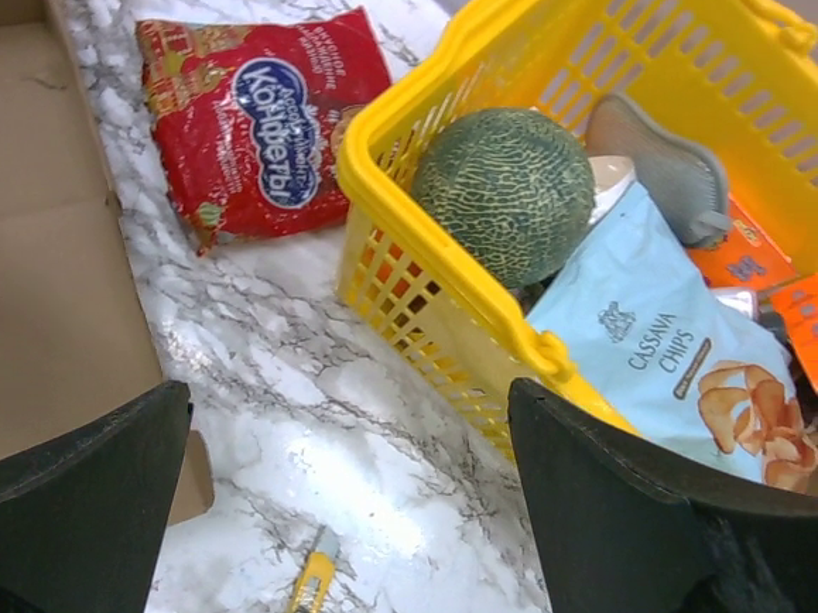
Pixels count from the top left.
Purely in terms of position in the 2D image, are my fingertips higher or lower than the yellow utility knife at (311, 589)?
higher

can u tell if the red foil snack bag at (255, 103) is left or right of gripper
left

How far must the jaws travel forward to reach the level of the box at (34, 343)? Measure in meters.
0.163 meters

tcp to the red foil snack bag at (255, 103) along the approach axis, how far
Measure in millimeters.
351 millimeters

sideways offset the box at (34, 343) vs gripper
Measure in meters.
0.235 meters to the left

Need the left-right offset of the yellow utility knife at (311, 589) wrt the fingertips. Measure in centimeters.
4.0 centimeters to the left

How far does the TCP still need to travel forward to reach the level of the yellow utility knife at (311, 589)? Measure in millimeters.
36 millimeters

